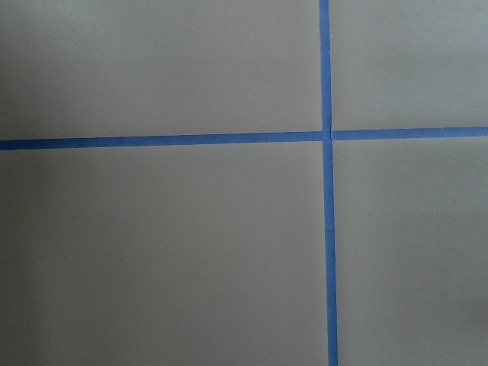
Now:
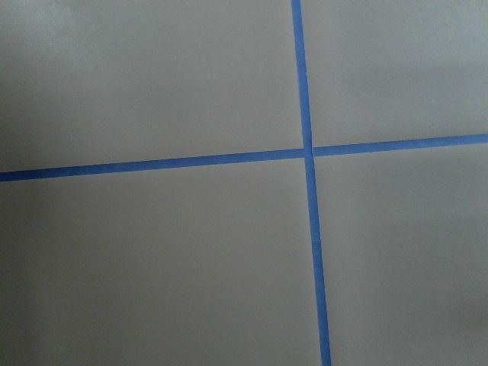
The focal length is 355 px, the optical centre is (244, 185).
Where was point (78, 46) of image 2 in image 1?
[89, 10]
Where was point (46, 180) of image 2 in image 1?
[50, 150]
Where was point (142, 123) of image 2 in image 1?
[154, 96]
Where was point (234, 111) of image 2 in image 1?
[251, 88]
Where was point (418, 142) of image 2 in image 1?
[442, 131]
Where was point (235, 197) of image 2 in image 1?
[249, 179]
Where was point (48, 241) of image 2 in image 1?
[51, 214]
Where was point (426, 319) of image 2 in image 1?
[437, 313]
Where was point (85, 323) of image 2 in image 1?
[87, 301]
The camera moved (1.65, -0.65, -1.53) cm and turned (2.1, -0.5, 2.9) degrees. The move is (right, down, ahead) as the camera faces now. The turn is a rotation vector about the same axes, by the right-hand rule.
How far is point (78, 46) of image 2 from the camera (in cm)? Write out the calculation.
Match in image 1: (89, 10)
Lens distortion: small
Corrected for the turn = (89, 10) rotated by (-2.1, 0.5, -2.9) degrees = (87, 34)
Parallax in y = 34 - 46 = -12 px
Pixels from centre = 34 - 185 = -151 px
Depth = (focal length · move down - pixels from centre · move ahead) / parallax = (355 · (-0.65) - (-151) · (-1.53)) / (-12) = (-230.75 - 231.03) / (-12) = -461.78 / (-12) = 38.5 cm
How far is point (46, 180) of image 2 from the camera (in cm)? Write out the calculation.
Match in image 1: (50, 150)
Lens distortion: small
Corrected for the turn = (50, 150) rotated by (-2.1, 0.5, -2.9) degrees = (53, 173)
Parallax in x = 53 - 46 = 7 px, too small to triangulate
Depth ≈ 37.2 cm
